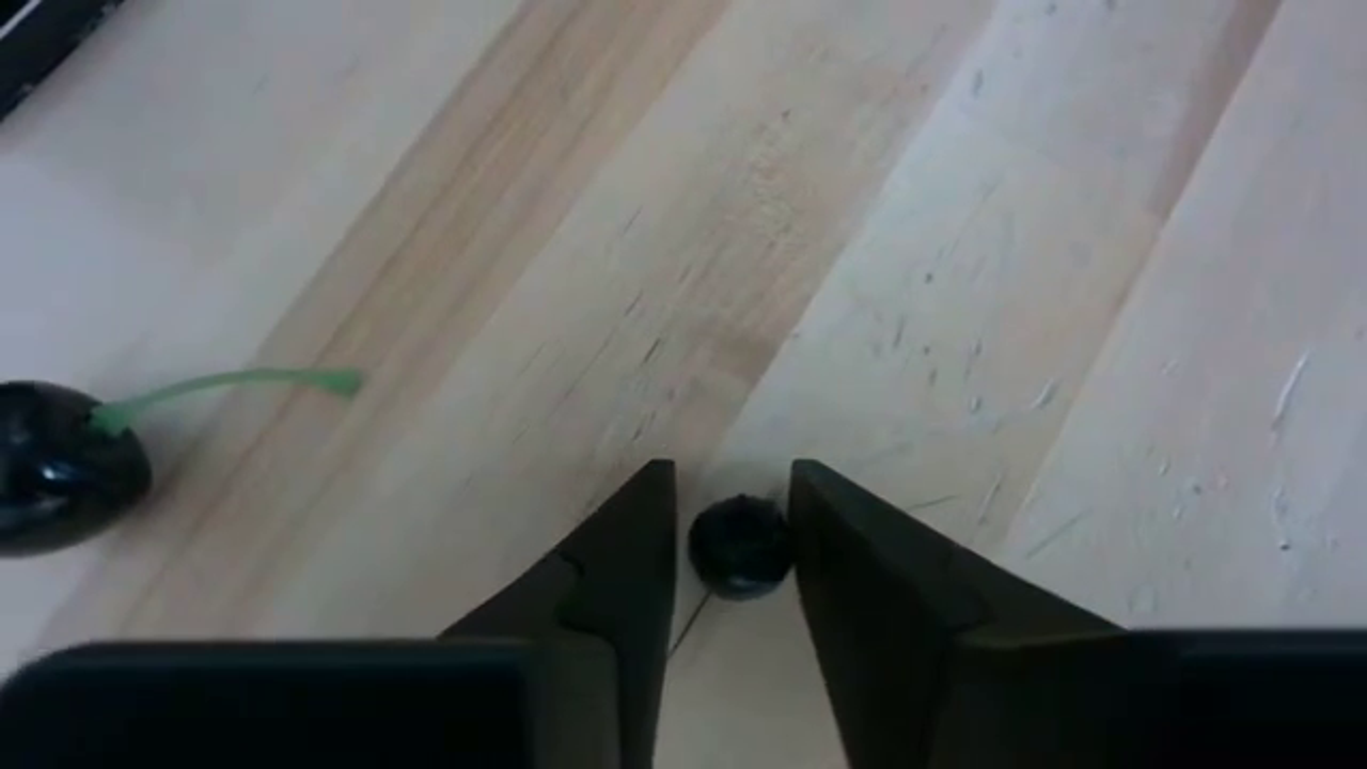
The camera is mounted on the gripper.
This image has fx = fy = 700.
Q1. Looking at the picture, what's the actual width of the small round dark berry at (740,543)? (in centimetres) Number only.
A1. 1.5

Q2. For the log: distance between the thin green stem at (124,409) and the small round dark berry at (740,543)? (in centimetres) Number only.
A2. 9.7

